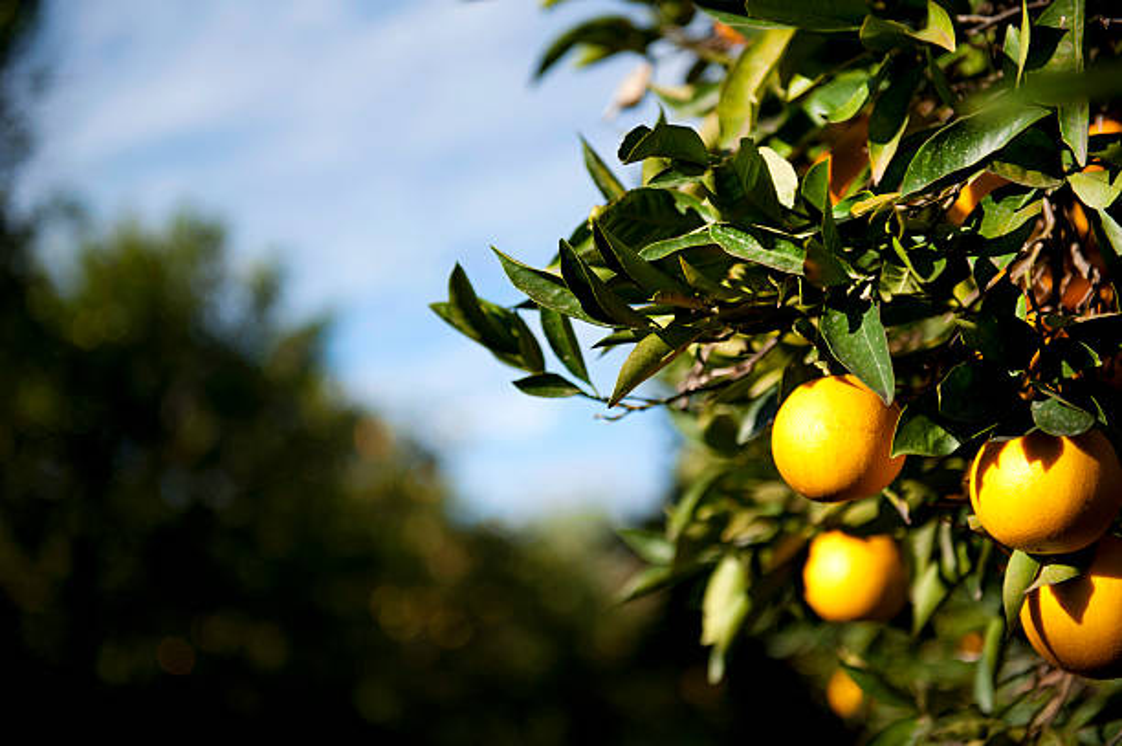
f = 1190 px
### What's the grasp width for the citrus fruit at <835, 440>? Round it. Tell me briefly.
The citrus fruit at <835, 440>: about 7 cm.

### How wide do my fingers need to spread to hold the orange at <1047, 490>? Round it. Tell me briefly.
Around 8 cm across.

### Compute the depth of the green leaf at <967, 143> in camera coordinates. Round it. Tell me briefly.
I'd estimate 59 cm.

